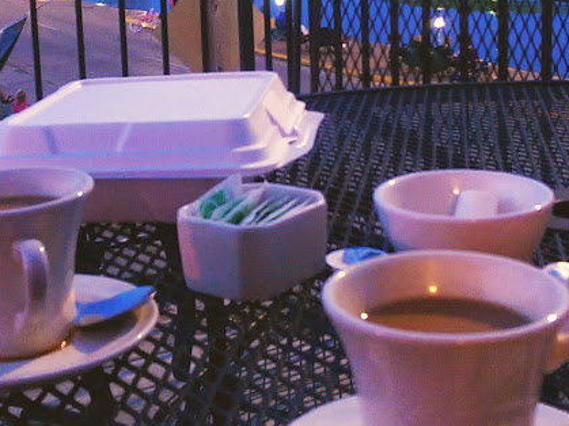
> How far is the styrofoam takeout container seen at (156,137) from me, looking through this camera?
The depth is 93.5 centimeters.
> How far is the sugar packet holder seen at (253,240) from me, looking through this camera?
The depth is 75.5 centimeters.
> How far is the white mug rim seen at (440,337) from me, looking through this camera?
The depth is 50.5 centimeters.
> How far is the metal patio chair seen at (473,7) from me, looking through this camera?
The depth is 194.0 centimeters.
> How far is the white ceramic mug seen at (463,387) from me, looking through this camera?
The depth is 51.4 centimeters.
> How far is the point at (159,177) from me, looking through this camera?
The depth is 91.4 centimeters.
